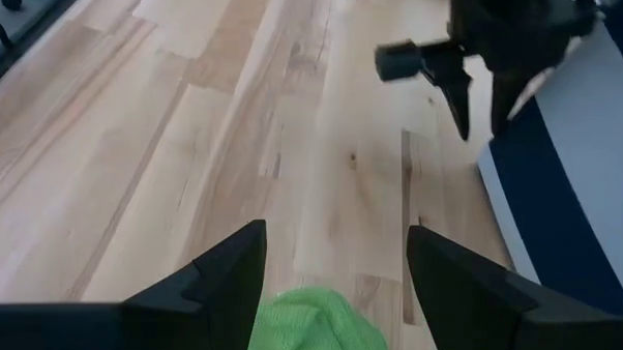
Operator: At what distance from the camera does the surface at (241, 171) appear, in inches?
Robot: 11 inches
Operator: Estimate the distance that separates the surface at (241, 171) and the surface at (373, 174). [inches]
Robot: 5 inches
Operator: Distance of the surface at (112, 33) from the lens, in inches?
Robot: 13 inches
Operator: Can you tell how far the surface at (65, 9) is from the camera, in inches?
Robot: 13 inches
